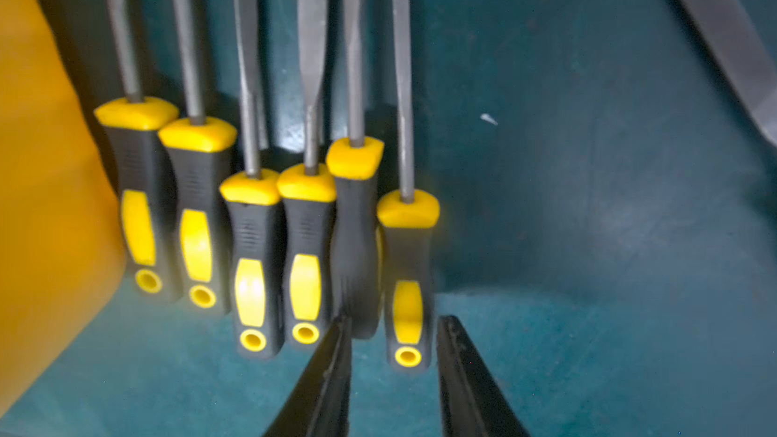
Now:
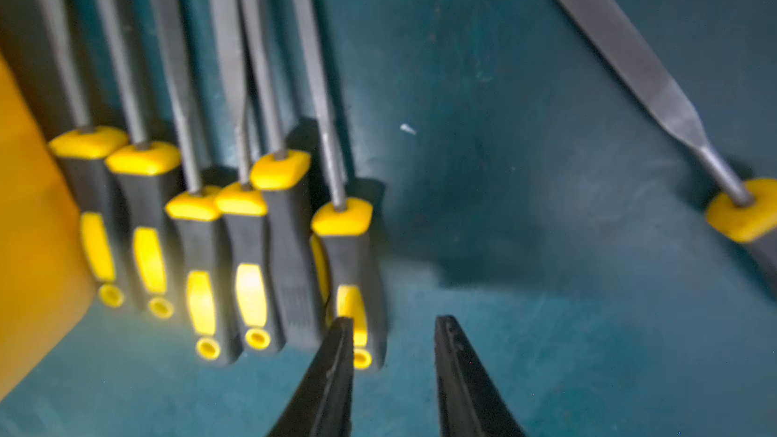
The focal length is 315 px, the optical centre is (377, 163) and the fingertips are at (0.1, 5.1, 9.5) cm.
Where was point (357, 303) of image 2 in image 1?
[415, 300]
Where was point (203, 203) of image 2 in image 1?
[262, 186]
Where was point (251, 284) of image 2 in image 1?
[306, 276]
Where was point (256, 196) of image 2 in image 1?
[324, 182]
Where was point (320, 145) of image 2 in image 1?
[396, 132]
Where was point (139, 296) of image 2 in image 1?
[179, 284]
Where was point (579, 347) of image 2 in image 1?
[626, 352]
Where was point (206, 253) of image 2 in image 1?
[259, 240]
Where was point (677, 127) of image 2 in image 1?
out of view
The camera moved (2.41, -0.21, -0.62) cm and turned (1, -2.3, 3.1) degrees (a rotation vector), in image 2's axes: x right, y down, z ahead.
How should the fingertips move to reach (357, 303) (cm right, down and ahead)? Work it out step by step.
Match in image 1: (415, 300)
Lens distortion: small
With the camera's turn undone = (415, 300) rotated by (-1, 2.3, -3.1) degrees = (436, 305)
Shift in x = 436 - 357 = 79 px
Pixels from centre = 436 - 377 = 59 px
Depth = (focal length * move right - pixels from centre * move ahead) / shift = (315 * 2.41 - 59 * (-0.62)) / 79 = (759.15 - (-36.58)) / 79 = 795.73 / 79 = 10.1 cm
Right of the camera ~ -0.7 cm
Down from the camera ~ 4.2 cm
Offset = (right, down, depth) - fingertips = (-0.7, 4.2, 10.1) - (0.1, 5.1, 9.5) = (-0.8, -0.9, 0.6) cm
Would closing now pinch that exact spot? maybe
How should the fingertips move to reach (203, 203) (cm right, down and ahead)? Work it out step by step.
Match in image 1: (262, 186)
Lens distortion: small
With the camera's turn undone = (262, 186) rotated by (-1, 2.3, -3.1) degrees = (277, 197)
Shift in x = 277 - 203 = 74 px
Pixels from centre = 277 - 377 = -100 px
Depth = (focal length * move right - pixels from centre * move ahead) / shift = (315 * 2.41 - (-100) * (-0.62)) / 74 = (759.15 - 62) / 74 = 697.15 / 74 = 9.4 cm
Right of the camera = (x - centre x) * depth / focal length = (203 - 377) * 9.4 / 315 = -5.2 cm
Down from the camera = (y - centre y) * depth / focal length = (203 - 163) * 9.4 / 315 = 1.2 cm
Offset = (right, down, depth) - fingertips = (-5.2, 1.2, 9.4) - (0.1, 5.1, 9.5) = (-5.3, -3.9, -0.1) cm
Would closing now pinch that exact spot? no
